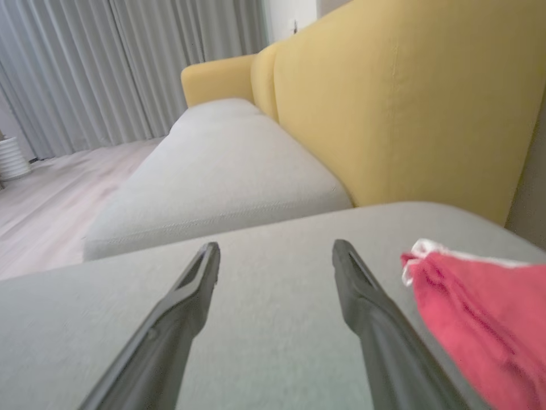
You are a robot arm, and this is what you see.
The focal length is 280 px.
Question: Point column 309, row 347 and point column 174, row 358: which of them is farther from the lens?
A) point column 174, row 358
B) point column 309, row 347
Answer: B

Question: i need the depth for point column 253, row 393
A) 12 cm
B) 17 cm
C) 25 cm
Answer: B

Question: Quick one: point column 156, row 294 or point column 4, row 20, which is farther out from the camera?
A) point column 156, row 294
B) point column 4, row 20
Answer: B

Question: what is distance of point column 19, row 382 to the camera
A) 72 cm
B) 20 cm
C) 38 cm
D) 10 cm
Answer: B

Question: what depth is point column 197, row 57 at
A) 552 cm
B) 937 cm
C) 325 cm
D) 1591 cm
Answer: C

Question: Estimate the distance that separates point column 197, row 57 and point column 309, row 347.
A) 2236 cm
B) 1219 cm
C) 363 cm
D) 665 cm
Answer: C

